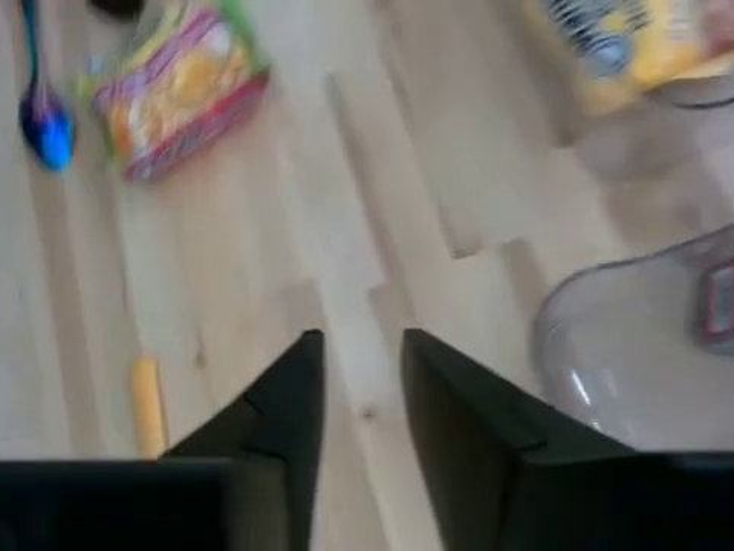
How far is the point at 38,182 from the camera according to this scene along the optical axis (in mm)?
380

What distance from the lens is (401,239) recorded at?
0.32 metres

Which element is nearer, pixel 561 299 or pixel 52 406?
pixel 561 299

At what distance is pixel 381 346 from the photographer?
308 mm

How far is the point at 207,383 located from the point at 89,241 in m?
0.15

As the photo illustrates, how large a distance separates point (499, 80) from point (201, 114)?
19.4cm

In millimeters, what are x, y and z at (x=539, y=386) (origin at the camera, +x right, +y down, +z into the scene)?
(95, 62, 286)

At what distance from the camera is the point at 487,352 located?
0.970ft

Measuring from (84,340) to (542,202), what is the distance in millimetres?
325

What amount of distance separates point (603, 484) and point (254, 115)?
348mm

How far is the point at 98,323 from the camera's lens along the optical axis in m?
0.35

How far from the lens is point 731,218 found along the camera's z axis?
28.3 cm

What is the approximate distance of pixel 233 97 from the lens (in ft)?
1.06

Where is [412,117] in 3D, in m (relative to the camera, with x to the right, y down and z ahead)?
(0.029, -0.104, 0.329)

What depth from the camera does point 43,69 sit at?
39.9cm

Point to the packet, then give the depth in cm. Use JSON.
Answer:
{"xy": [179, 69], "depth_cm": 32.1}

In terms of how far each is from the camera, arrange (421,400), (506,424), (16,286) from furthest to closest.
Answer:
(16,286) > (421,400) > (506,424)

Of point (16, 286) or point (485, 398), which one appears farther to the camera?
point (16, 286)
